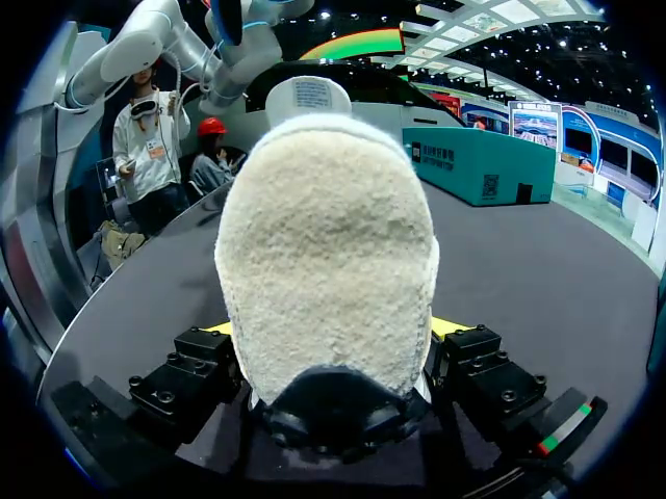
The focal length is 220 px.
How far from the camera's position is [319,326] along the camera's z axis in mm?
53

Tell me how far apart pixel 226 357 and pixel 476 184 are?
0.412 metres

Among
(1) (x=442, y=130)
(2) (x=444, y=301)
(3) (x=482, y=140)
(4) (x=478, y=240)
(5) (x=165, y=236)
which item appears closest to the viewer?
(2) (x=444, y=301)

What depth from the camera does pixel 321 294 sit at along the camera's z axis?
0.177ft

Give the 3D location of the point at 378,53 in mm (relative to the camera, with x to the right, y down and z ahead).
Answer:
(1047, -4857, 4177)

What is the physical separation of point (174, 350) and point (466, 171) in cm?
47.6

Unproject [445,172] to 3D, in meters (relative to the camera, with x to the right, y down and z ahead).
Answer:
(0.230, -0.144, 0.416)

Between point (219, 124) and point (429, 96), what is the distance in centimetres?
245.9

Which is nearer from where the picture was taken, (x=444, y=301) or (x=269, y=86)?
(x=444, y=301)

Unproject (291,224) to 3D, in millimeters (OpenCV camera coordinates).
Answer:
(-11, -4, 54)

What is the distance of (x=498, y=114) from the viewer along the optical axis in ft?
14.375

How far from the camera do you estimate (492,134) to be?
28.1cm

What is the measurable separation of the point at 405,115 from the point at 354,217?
282.1 centimetres

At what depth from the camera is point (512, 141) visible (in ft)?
0.936

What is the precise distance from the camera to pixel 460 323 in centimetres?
13.1

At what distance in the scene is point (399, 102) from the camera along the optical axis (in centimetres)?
224.5

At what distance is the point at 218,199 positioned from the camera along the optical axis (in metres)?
0.532

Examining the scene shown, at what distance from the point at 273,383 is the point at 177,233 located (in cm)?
40.0

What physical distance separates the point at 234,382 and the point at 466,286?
182 mm

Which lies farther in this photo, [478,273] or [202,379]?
[478,273]

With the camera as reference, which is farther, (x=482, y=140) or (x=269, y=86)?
(x=269, y=86)

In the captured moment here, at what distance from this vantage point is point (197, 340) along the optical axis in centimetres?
6.5

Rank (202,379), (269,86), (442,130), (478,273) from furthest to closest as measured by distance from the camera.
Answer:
1. (269,86)
2. (442,130)
3. (478,273)
4. (202,379)
